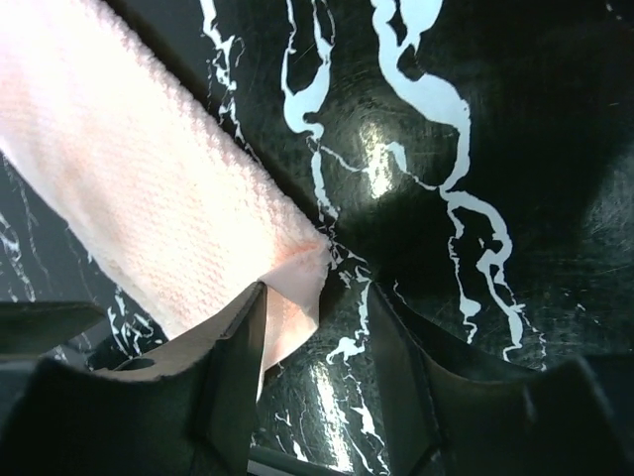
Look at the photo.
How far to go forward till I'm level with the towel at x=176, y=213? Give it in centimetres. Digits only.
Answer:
4.5
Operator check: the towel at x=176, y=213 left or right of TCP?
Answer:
left
